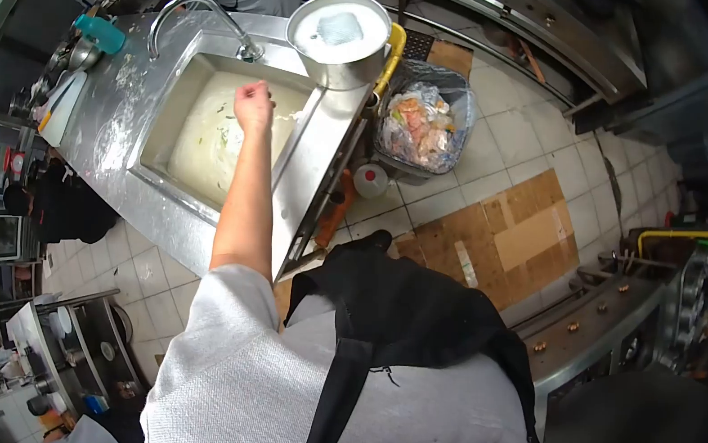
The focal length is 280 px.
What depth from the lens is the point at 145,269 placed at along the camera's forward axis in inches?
59.05

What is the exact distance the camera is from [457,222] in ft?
4.31

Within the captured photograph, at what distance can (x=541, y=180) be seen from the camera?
131.1 cm

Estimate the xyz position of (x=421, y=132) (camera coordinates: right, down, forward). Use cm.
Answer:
(24.3, -31.6, 93.0)

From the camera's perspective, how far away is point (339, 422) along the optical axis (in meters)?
0.13

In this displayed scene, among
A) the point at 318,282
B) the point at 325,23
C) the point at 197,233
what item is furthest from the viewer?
the point at 197,233

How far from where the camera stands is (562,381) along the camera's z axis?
57.3 centimetres

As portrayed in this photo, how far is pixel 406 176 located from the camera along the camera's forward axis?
133.8 centimetres

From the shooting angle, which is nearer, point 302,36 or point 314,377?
point 314,377

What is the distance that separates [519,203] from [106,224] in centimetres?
276.6

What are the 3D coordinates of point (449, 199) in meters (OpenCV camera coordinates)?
(0.479, -0.112, 1.324)

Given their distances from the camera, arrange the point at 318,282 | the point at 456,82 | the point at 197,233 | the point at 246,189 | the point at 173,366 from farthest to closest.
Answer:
the point at 456,82
the point at 197,233
the point at 246,189
the point at 318,282
the point at 173,366

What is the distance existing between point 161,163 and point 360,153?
0.91m

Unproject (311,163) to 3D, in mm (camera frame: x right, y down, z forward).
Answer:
(-85, -115, 539)

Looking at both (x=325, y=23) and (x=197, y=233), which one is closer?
(x=325, y=23)

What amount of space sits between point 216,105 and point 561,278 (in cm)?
181.1

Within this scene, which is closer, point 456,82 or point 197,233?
point 197,233

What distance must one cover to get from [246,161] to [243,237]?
0.426 feet

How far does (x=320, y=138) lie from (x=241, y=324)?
1.392 ft

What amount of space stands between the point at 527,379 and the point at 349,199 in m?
1.13

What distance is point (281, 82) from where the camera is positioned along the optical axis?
662mm

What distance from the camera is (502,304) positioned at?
51.72 inches

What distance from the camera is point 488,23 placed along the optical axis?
116.8cm
